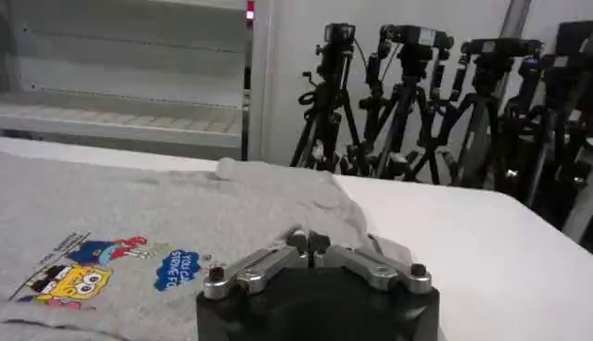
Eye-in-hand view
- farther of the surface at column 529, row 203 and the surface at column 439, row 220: the surface at column 529, row 203
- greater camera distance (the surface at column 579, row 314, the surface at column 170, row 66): the surface at column 170, row 66
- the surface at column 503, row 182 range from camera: 967 millimeters
